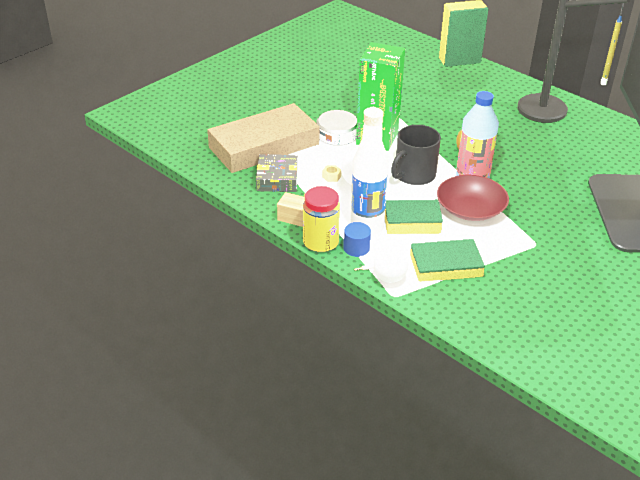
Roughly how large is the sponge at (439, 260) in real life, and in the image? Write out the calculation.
True size ≈ 11.5 cm
Opposite edges: (412, 262), (481, 257)
Size in pixels = √((481 − 412)² + (262 − 257)²) = 69 px
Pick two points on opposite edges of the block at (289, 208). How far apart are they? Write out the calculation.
True size ≈ 5.1 cm
Opposite edges: (289, 222), (290, 194)
Size in pixels = √((290 − 289)² + (222 − 194)²) = 28 px
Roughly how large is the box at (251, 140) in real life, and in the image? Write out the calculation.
True size ≈ 20.6 cm
Opposite edges: (214, 152), (314, 122)
Size in pixels = √((314 − 214)² + (152 − 122)²) = 104 px
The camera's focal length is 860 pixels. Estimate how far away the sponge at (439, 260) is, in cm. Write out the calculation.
Distance = focal length × true size / size in pixels = 860 × 11.5 / 69 = 143.3 cm
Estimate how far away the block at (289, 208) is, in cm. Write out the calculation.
Distance = focal length × true size / size in pixels = 860 × 5.1 / 28 = 156.6 cm
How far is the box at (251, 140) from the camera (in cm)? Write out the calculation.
Distance = focal length × true size / size in pixels = 860 × 20.6 / 104 = 170.3 cm
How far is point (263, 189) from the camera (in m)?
1.593
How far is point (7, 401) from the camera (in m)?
2.242
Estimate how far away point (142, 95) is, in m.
1.857
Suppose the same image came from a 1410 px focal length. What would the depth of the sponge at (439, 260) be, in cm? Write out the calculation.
Distance = focal length × true size / size in pixels = 1410 × 11.5 / 69 = 235.0 cm
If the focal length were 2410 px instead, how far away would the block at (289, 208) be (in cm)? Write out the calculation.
Distance = focal length × true size / size in pixels = 2410 × 5.1 / 28 = 439.0 cm
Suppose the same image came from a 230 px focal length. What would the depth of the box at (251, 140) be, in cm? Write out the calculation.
Distance = focal length × true size / size in pixels = 230 × 20.6 / 104 = 45.6 cm
